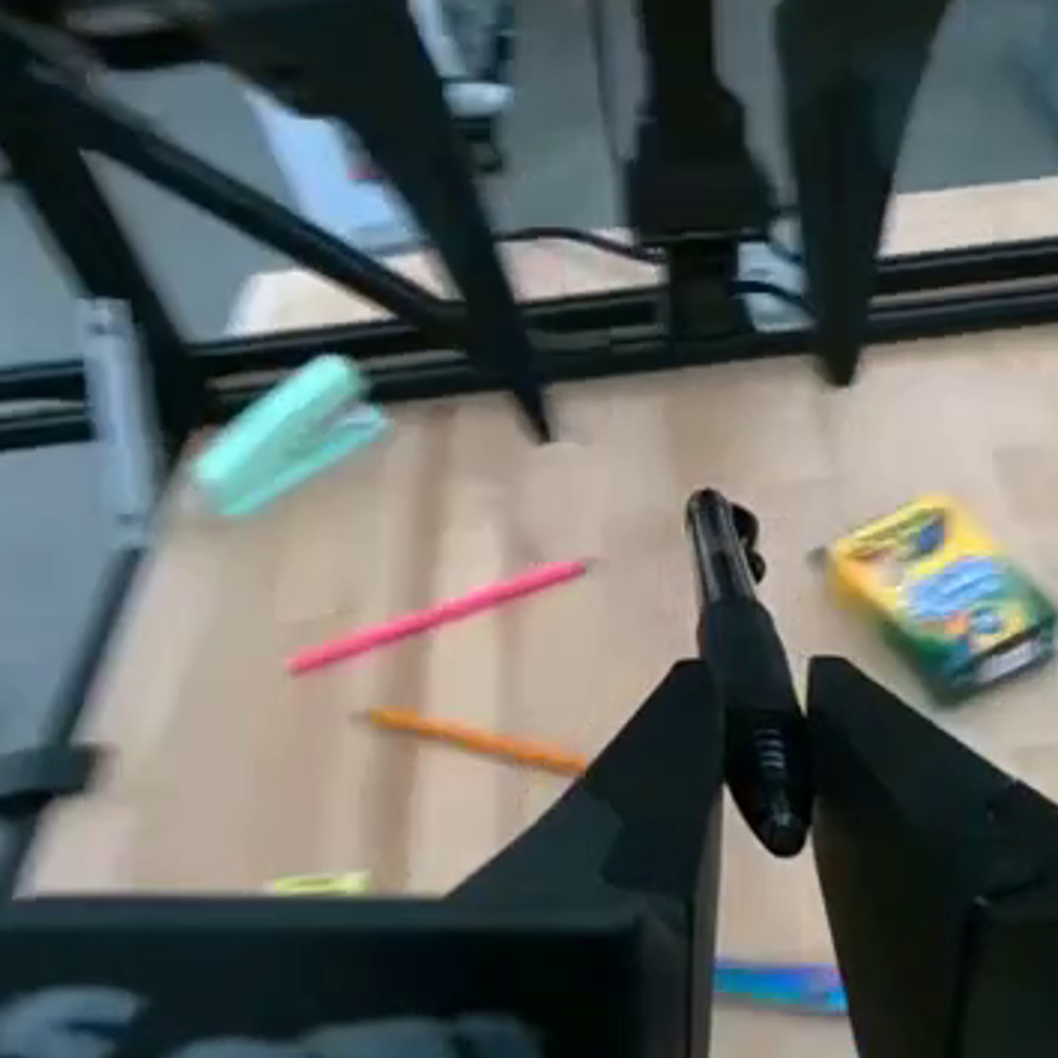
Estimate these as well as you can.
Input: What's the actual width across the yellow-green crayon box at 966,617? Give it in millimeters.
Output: 102 mm
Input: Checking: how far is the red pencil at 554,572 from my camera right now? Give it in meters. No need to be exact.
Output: 0.54 m
